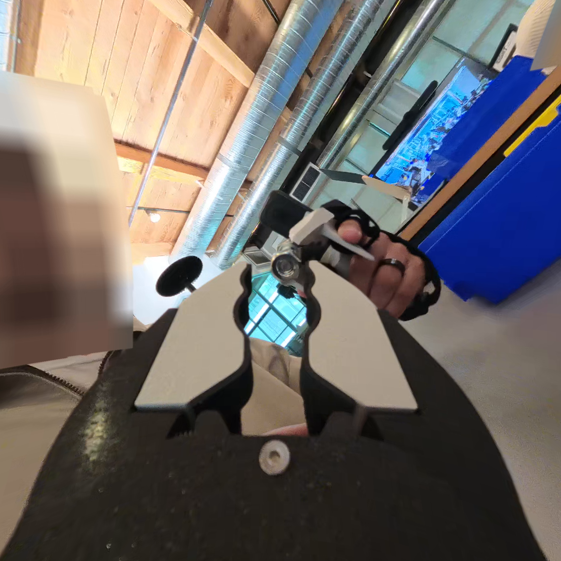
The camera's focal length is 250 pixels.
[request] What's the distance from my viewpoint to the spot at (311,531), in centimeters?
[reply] Roughly 4.0 centimeters.
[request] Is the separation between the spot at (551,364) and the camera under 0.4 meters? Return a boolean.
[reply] True
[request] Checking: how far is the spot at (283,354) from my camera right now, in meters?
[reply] Roughly 0.477 meters.
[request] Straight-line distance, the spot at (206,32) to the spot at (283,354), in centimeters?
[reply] Roughly 278.0 centimeters.
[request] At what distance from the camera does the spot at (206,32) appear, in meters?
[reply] Roughly 2.092 meters.
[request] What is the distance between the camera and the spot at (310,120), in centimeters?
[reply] Roughly 327.4 centimeters.
